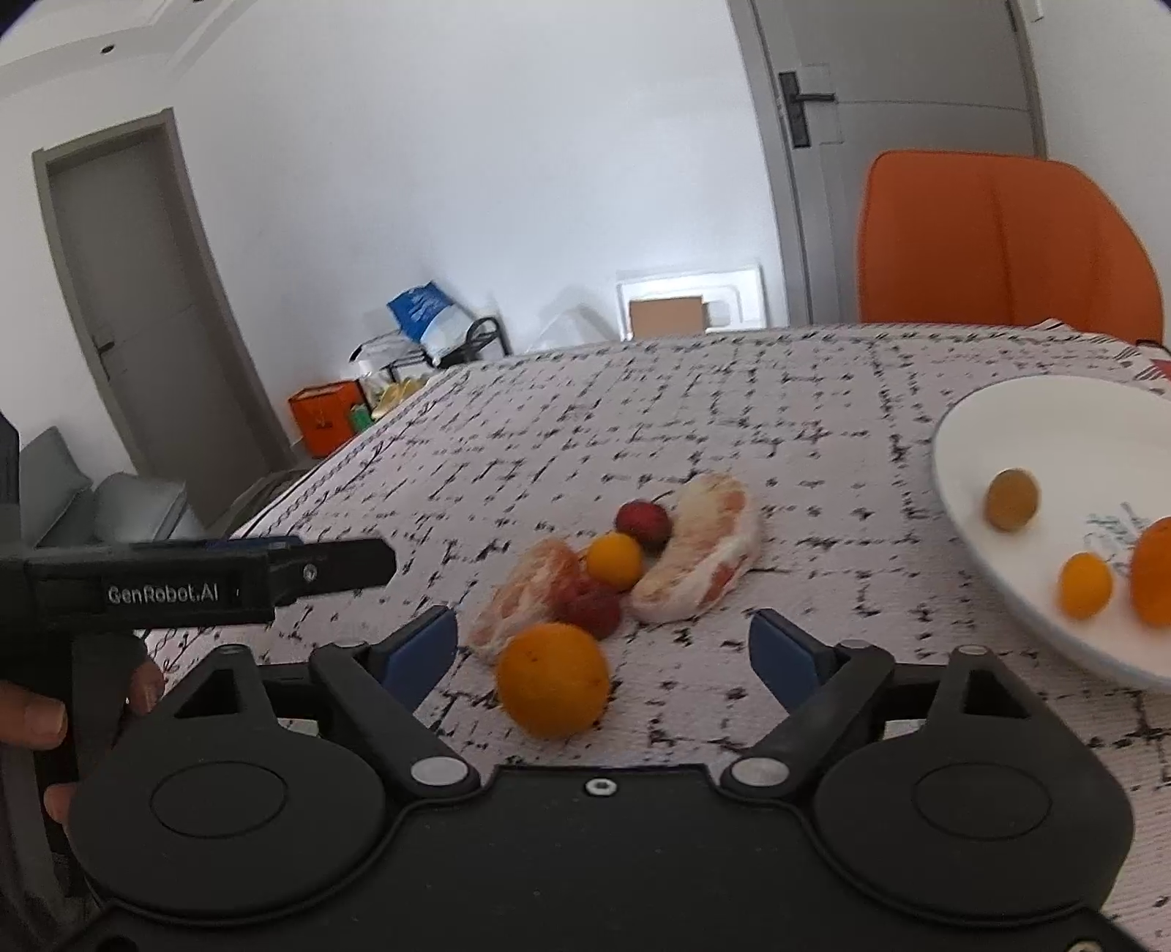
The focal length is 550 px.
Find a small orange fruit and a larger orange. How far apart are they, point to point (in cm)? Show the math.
Small orange fruit: at (615, 560), depth ≈ 22.3 cm
Larger orange: at (553, 677), depth ≈ 15.9 cm
Offset across the image ≈ 3.4 cm
Depth offset = 22.3 - 15.9 = 6.4 cm
Total distance = √(offset across the image² + depth offset²) = √(3.4² + 6.4²) = 7.2 cm
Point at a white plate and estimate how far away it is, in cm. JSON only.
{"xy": [1025, 417], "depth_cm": 21.5}
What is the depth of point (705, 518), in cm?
23.3
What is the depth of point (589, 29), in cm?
124.4
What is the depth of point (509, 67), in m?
1.38
